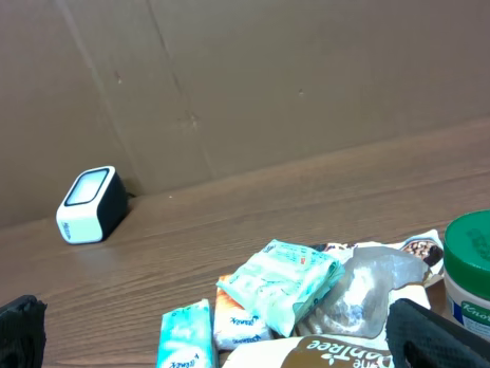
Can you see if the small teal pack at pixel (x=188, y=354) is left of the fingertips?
yep
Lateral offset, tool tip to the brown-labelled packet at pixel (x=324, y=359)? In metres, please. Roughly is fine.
Maybe 0.06 metres to the right.
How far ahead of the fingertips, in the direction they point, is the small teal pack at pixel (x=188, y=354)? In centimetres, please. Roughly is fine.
13 centimetres.
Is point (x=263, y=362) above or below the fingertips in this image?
In the image, point (x=263, y=362) is below the fingertips.
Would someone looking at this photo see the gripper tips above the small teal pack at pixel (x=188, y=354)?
Yep.
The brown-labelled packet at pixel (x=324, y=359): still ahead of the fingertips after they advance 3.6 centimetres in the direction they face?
yep
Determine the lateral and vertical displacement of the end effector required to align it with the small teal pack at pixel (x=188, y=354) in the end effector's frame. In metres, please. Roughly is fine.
Move the gripper 0.03 metres to the left and 0.17 metres down.
